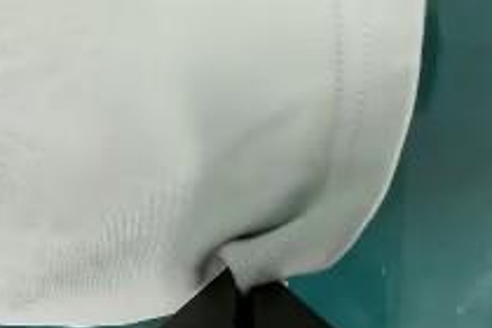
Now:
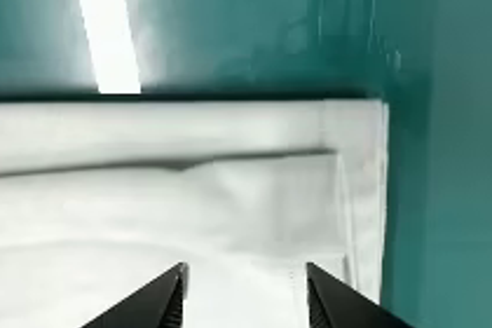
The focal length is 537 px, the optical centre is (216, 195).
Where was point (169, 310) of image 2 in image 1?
on the gripper
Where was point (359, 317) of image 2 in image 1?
on the gripper
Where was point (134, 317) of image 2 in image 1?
on the gripper
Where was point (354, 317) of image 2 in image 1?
on the gripper
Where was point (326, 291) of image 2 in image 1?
on the gripper
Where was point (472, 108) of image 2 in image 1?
out of view
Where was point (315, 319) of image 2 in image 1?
on the gripper
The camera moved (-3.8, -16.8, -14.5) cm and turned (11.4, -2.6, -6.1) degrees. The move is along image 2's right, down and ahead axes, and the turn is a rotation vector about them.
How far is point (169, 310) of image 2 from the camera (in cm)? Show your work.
Same point in image 1: it moves with the camera, so can't triangulate
Estimated depth ≈ 14.0 cm
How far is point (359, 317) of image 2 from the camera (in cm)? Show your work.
Same point in image 1: it moves with the camera, so can't triangulate
Estimated depth ≈ 12.5 cm
